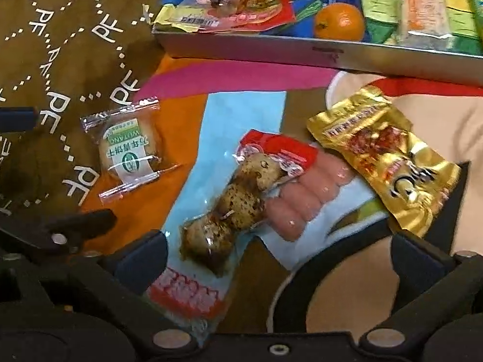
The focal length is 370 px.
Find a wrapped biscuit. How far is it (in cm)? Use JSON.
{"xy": [128, 146], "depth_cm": 25.0}
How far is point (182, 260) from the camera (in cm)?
20.9
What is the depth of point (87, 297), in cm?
6.9
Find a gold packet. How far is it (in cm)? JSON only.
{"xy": [387, 159], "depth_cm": 21.8}
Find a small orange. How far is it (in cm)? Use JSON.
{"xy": [339, 21], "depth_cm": 23.4}
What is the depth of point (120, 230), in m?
0.23
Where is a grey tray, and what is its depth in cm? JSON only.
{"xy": [372, 61], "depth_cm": 23.9}
